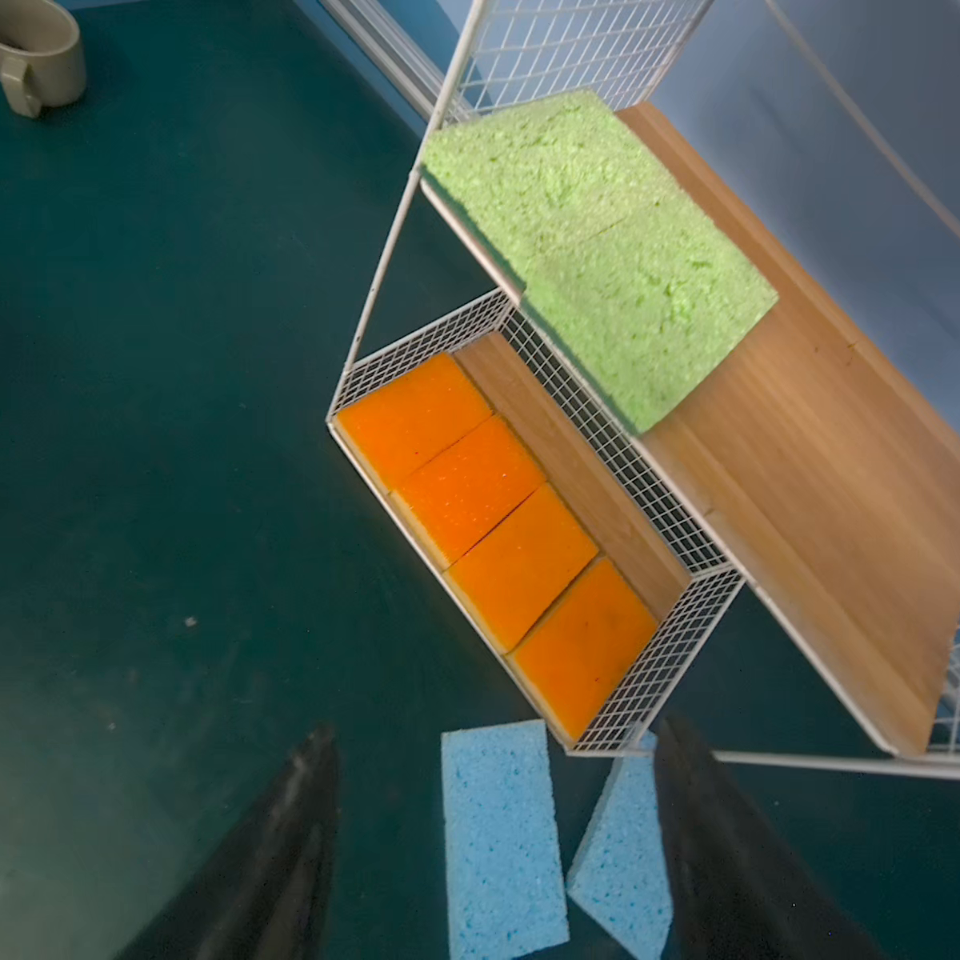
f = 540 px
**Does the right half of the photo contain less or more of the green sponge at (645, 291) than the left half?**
More

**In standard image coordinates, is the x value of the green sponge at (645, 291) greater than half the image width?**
Yes

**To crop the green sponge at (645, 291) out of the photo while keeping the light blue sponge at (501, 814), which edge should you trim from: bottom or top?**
Top

